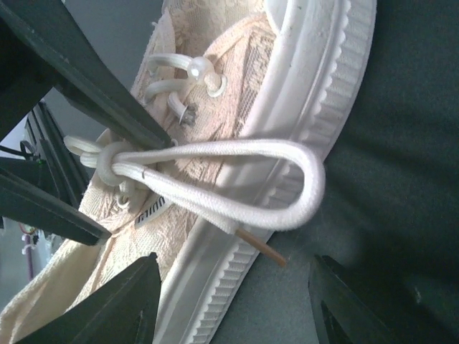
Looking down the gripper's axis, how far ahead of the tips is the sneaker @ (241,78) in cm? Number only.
2.5
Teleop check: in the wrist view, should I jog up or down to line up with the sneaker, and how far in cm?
5.9 up
